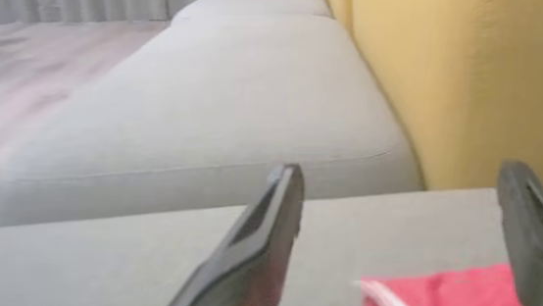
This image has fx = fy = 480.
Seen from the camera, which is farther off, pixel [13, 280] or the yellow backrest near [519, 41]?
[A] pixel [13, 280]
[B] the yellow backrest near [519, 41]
B
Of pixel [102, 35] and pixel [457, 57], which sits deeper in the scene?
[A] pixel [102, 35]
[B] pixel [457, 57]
A
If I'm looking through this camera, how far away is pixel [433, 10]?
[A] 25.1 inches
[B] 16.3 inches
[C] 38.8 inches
A
